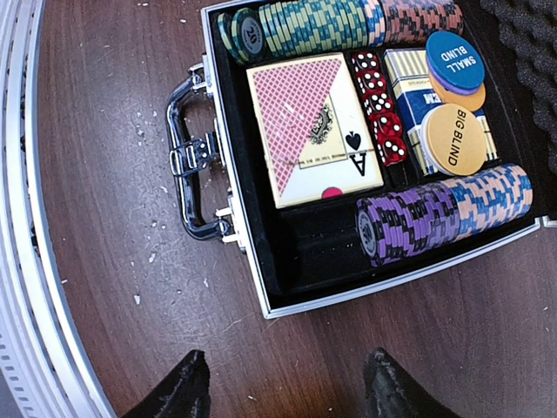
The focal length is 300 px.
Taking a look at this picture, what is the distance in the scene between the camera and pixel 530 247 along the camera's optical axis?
190 millimetres

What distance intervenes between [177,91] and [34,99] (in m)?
0.164

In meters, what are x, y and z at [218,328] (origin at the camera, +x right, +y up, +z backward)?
(-0.042, -0.081, -0.182)

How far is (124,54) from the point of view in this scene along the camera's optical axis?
197mm

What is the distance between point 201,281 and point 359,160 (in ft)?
0.408

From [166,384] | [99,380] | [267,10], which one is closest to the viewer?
[166,384]

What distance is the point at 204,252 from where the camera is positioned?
0.186 meters

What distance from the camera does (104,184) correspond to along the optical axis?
18.8 cm

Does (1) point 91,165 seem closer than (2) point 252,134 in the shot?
No

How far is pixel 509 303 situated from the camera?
18.6 centimetres

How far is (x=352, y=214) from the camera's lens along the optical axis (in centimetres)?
17.9

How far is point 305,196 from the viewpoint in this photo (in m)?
0.164

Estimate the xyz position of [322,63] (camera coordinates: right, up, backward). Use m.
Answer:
(0.025, 0.091, -0.171)

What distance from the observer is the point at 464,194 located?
0.487ft

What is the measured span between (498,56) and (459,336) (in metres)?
0.215

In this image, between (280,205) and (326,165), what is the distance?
0.035m

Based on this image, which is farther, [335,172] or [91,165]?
[91,165]
